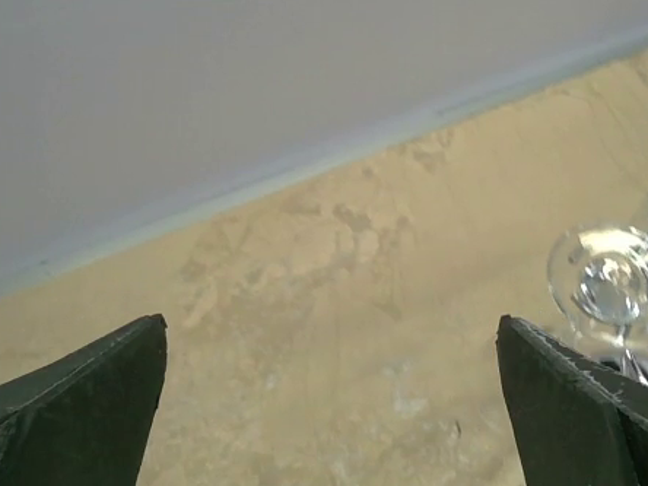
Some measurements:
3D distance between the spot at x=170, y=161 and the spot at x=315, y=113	16.8 centimeters.
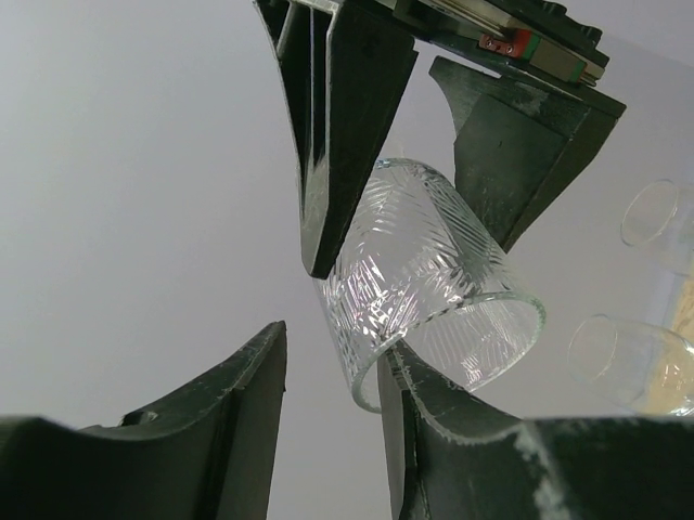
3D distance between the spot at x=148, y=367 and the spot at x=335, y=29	52.3 centimeters.
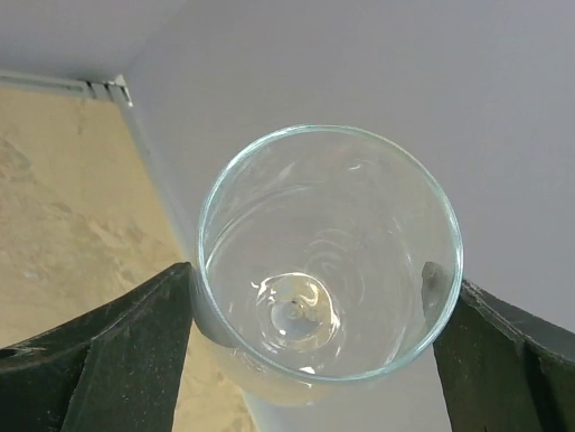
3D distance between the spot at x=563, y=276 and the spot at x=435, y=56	25.9 centimeters.
